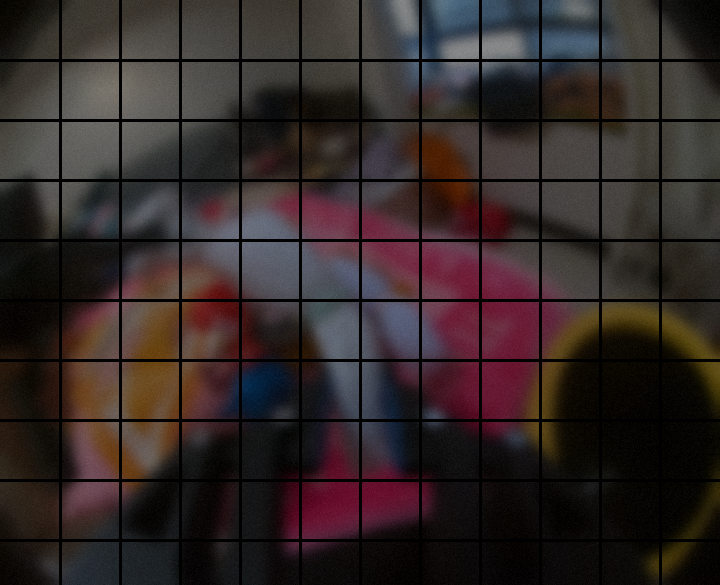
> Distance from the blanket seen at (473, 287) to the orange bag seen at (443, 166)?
Roughly 4.2ft in a straight line.
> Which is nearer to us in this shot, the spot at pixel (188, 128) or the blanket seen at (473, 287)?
Looks like the blanket seen at (473, 287).
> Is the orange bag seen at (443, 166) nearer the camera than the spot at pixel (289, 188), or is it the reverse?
The orange bag seen at (443, 166) is in front.
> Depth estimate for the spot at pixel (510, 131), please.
Somewhere near 3.5ft.
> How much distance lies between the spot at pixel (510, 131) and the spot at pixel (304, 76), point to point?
Around 6.4ft.
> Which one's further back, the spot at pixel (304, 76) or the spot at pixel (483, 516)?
My answer is the spot at pixel (304, 76).
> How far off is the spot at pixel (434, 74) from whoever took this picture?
The camera is 5.1ft from the spot at pixel (434, 74).
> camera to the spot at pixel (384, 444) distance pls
The spot at pixel (384, 444) sits about 0.3ft away.
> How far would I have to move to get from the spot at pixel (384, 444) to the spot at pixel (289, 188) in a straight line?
roughly 5.5ft
